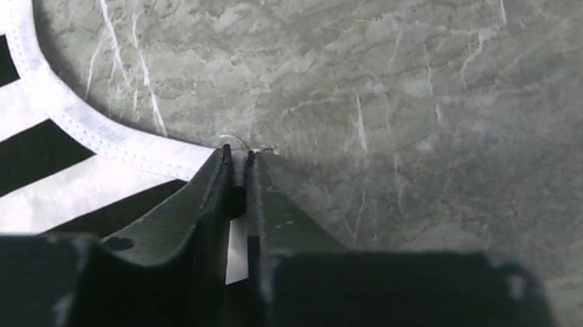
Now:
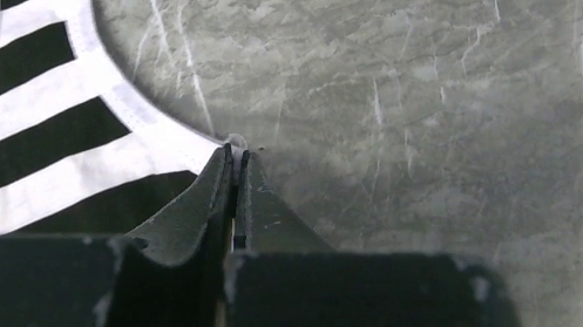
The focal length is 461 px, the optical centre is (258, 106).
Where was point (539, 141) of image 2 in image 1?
[554, 167]
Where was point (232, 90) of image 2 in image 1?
[195, 112]
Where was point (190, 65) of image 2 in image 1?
[147, 83]
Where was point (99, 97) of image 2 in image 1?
[50, 120]
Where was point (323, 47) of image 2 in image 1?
[297, 59]
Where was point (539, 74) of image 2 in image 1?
[554, 87]
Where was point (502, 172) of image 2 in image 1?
[510, 206]
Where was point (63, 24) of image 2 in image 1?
[3, 38]
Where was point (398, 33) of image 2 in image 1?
[385, 41]
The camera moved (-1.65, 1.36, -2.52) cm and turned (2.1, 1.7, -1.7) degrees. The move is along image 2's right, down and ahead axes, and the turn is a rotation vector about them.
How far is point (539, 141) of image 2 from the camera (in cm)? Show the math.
Match in image 1: (554, 167)
Lens distortion: small
Without the rotation = (554, 167) rotated by (-2.1, -1.7, 1.7) degrees = (535, 191)
Disparity in y = 191 - 141 = 50 px
Pixels from centre = 191 - 106 = 85 px
Depth = (focal length × move down - pixels from centre × move ahead) / disparity = (461 × 1.36 - 85 × (-2.52)) / 50 = (626.96 - (-214.2)) / 50 = 841.16 / 50 = 16.8 cm
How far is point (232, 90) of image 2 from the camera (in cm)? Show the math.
Match in image 1: (195, 112)
Lens distortion: small
Without the rotation = (195, 112) rotated by (-2.1, -1.7, 1.7) degrees = (181, 127)
Disparity in x = 181 - 232 = -51 px
Pixels from centre = 181 - 258 = -77 px
Depth = (focal length × move right - pixels from centre × move ahead) / disparity = (461 × (-1.65) - (-77) × (-2.52)) / (-51) = (-760.65 - 194.04) / (-51) = -954.69 / (-51) = 18.7 cm
